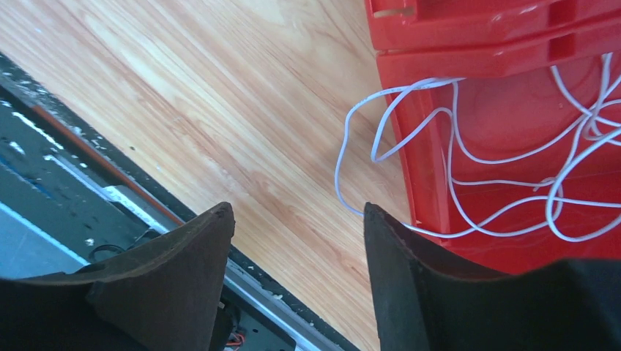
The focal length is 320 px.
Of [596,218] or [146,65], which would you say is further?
[146,65]

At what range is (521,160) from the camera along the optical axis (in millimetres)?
191

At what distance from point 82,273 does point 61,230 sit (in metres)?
0.313

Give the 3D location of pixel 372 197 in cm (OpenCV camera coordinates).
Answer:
(4.7, 1.7, 22.9)

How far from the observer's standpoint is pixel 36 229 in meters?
0.319

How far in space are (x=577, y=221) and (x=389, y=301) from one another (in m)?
0.144

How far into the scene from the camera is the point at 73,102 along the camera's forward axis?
0.778 ft

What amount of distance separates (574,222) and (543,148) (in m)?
0.044

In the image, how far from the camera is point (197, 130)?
0.750 feet

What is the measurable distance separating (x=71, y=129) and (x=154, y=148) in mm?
74

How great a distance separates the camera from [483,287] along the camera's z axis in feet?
0.147

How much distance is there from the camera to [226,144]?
23.0 cm

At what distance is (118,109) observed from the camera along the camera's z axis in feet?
0.762

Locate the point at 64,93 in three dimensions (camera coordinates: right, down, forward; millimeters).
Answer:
(-182, -61, 234)

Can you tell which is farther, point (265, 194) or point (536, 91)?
point (265, 194)

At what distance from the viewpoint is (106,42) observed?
0.207 m

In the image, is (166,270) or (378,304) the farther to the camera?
(378,304)
